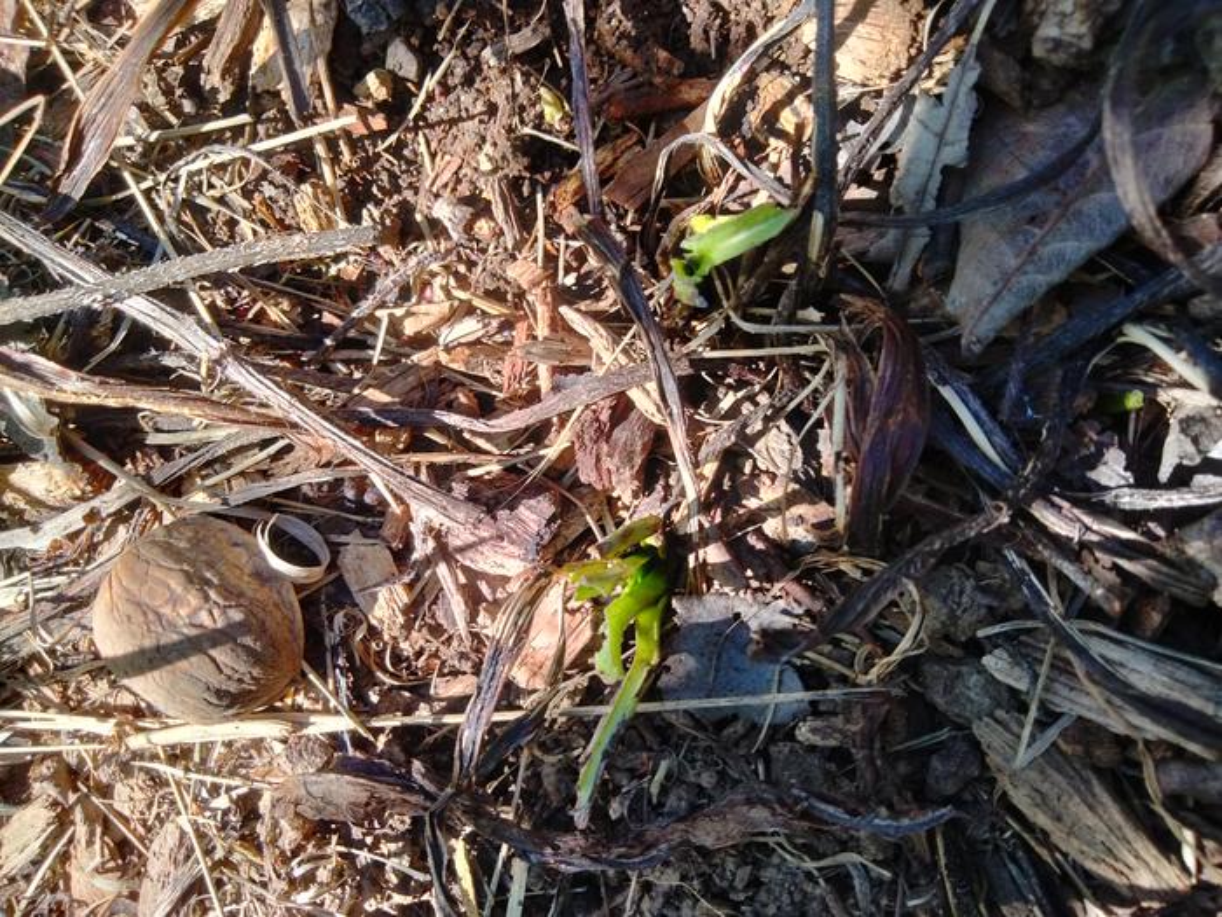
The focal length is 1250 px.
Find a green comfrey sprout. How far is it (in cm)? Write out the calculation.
Position in the image: (625, 608)
Edge pixels: (583, 825), (639, 521)
Size in the image = √((639 − 583)² + (825 − 521)²) = 309 px
Real size ≈ 5.2 cm
Distance from the camera = focal length × real size ÷ size in the image = 1250 × 5.2 ÷ 309 = 21.0 cm
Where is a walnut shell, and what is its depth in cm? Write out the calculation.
Position in the image: (199, 622)
Edge pixels: (114, 566), (290, 682)
Size in the image = √((290 − 114)² + (682 − 566)²) = 211 px
Real size ≈ 3.9 cm
Distance from the camera = focal length × real size ÷ size in the image = 1250 × 3.9 ÷ 211 = 23.1 cm
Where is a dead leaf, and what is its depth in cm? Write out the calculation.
Position in the image: (1062, 203)
Edge pixels: (947, 301), (1191, 84)
Size in the image = √((1191 − 947)² + (301 − 84)²) = 327 px
Real size ≈ 5.0 cm
Distance from the camera = focal length × real size ÷ size in the image = 1250 × 5.0 ÷ 327 = 19.1 cm
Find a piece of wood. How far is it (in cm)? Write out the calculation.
Position in the image: (1079, 814)
Edge pixels: (976, 722), (1177, 896)
Size in the image = √((1177 − 976)² + (896 − 722)²) = 266 px
Real size ≈ 4.2 cm
Distance from the camera = focal length × real size ÷ size in the image = 1250 × 4.2 ÷ 266 = 19.7 cm
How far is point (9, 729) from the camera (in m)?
0.26
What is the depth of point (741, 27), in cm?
21.2
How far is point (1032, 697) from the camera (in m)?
0.20
